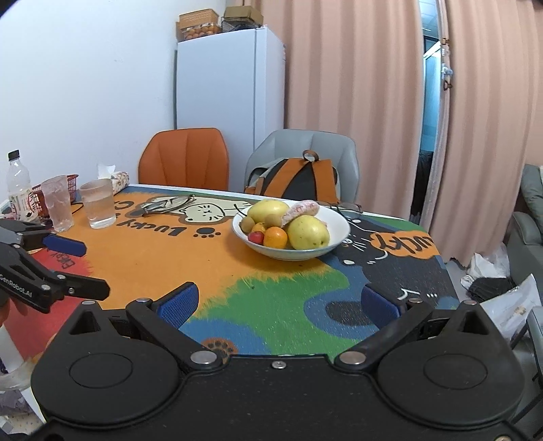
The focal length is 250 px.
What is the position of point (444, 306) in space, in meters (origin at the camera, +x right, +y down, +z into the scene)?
(0.237, 0.118, 0.291)

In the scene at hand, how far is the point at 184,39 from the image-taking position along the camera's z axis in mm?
1130

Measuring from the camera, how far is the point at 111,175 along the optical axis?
69.8 centimetres

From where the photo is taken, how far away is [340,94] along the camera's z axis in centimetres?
143.7

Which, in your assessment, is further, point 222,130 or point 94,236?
point 222,130

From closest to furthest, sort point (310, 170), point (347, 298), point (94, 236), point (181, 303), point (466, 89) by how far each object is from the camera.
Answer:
point (181, 303) → point (347, 298) → point (94, 236) → point (310, 170) → point (466, 89)

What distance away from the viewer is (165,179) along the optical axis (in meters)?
1.21

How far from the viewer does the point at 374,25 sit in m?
1.17

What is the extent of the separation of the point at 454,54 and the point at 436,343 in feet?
6.02

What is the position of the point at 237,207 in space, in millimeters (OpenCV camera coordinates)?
(-98, -41, 608)

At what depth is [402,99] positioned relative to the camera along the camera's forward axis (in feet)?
4.33

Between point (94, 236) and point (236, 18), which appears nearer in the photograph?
point (94, 236)

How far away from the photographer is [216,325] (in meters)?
0.27

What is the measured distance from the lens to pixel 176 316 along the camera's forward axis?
99 mm

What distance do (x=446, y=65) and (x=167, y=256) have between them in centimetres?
176.6

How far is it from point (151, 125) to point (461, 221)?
6.774 feet

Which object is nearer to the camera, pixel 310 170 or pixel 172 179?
pixel 310 170

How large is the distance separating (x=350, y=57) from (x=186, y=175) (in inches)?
48.81

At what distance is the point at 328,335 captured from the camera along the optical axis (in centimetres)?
26.3

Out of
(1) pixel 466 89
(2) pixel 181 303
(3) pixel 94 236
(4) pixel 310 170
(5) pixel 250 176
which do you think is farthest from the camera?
(1) pixel 466 89

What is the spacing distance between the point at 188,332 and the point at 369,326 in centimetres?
21.2

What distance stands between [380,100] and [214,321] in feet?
5.21

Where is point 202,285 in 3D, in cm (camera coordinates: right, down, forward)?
(-10.6, 8.6, 33.6)
